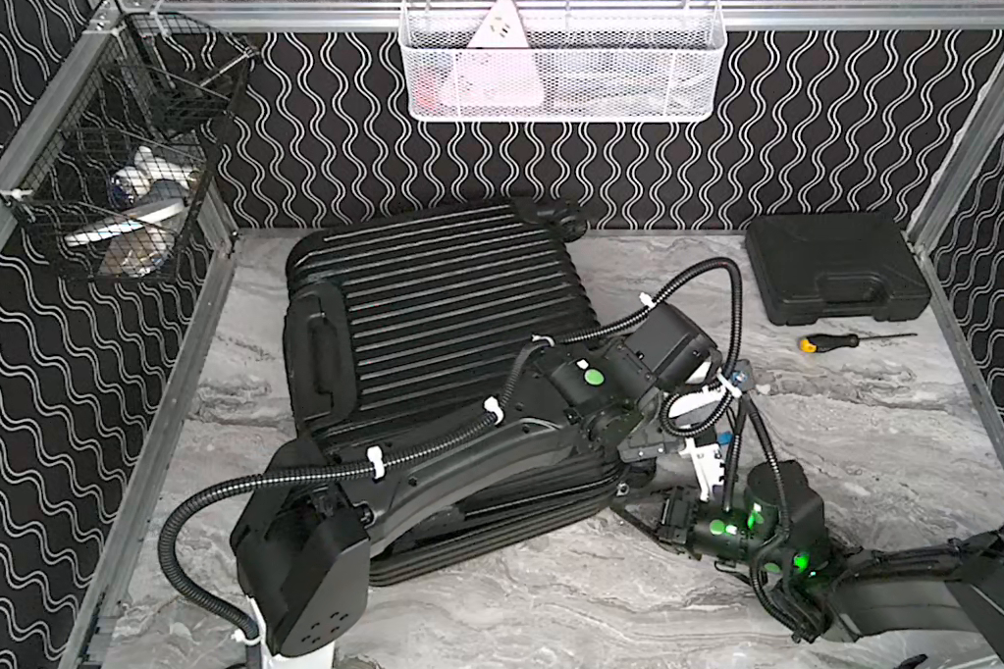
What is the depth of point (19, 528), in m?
0.777
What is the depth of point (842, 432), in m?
0.999
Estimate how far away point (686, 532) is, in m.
0.752
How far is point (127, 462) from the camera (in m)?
0.993
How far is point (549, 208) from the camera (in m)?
0.998
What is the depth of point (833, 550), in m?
0.721
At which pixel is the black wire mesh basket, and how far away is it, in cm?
(108, 181), 85.3 cm
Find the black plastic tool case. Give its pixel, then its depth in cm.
(852, 264), 109.8 cm
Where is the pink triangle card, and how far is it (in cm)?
(499, 69), 87.5 cm
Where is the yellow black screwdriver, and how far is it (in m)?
(815, 343), 1.063 m
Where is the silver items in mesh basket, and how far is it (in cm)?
(149, 194), 87.6 cm
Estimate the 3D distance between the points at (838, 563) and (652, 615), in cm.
24.2
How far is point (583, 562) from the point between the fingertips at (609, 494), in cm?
11.1
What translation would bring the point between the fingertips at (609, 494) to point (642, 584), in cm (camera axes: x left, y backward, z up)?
-4.2, -3.7, -11.5
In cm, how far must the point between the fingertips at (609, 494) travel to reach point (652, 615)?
15.3
